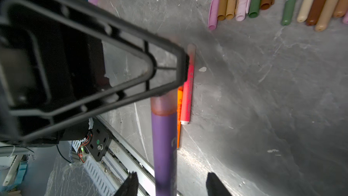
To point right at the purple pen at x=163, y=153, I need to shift 3 mm to the left and 29 mm up.
